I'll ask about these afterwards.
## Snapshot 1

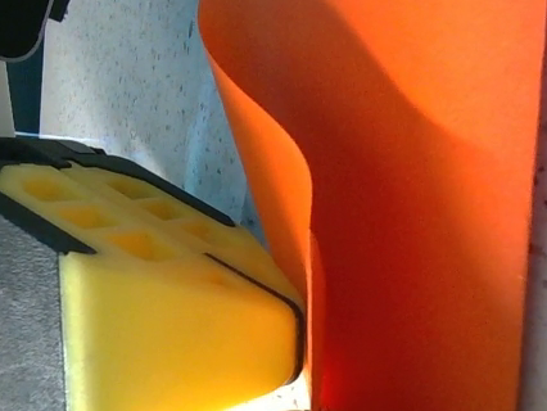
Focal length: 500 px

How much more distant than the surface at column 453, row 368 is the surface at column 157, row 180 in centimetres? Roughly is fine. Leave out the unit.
6
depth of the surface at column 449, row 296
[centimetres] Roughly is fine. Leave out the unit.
8
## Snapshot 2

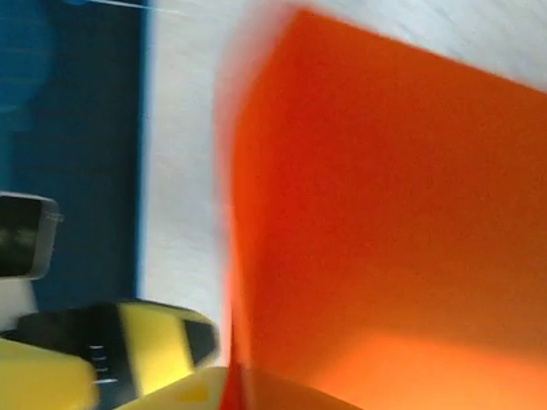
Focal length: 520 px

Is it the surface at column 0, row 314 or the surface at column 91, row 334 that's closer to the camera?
surface at column 0, row 314
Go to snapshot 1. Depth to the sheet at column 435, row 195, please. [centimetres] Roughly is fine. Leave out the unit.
8
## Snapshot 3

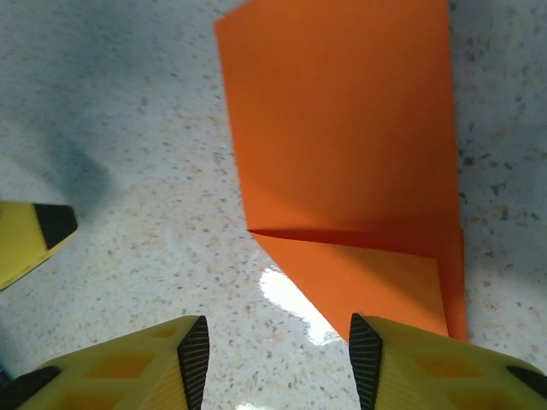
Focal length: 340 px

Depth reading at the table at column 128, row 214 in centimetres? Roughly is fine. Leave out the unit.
21
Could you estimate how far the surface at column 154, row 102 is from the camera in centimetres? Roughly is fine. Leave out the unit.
19
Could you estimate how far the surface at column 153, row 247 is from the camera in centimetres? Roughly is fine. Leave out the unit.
20
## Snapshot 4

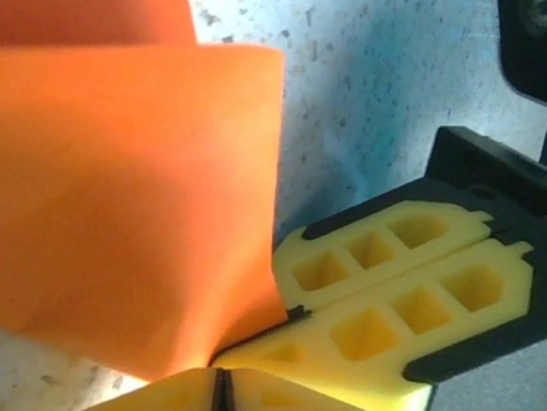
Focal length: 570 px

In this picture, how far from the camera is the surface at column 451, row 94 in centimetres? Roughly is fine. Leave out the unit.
24
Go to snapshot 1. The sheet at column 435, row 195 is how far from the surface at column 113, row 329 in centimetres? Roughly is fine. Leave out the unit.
5
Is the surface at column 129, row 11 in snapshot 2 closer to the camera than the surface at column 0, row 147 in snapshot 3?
No.
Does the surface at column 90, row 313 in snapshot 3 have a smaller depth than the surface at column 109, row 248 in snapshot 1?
No.
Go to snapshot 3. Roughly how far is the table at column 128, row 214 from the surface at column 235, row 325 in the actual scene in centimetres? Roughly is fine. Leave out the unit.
10
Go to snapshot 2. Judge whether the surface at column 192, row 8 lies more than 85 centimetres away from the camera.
No.
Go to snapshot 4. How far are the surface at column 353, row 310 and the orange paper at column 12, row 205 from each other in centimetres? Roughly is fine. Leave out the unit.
7
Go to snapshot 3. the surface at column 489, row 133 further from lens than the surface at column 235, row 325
No.
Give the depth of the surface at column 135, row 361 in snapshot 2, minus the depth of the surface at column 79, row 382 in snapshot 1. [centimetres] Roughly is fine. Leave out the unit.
20
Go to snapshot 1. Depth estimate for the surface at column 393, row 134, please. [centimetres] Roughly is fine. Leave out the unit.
9
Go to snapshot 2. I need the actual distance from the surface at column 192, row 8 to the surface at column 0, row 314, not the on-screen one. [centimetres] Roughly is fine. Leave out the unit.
36
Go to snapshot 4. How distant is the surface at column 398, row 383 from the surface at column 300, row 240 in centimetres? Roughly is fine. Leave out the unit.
5
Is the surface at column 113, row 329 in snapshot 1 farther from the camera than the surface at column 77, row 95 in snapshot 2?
No.
